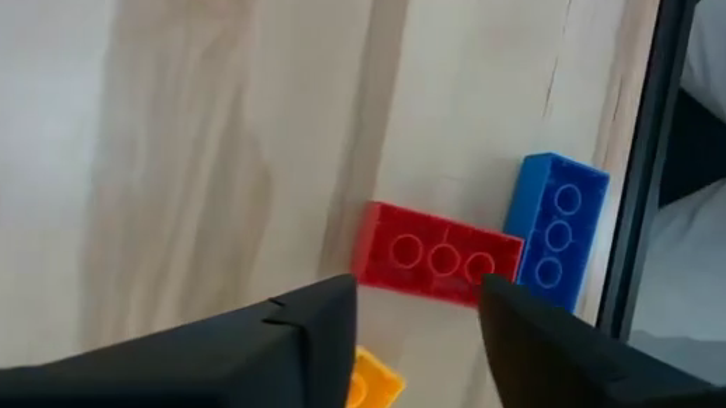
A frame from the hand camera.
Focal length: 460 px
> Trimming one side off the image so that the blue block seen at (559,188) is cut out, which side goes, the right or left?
right
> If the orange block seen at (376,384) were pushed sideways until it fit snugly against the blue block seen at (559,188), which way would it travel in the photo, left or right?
right
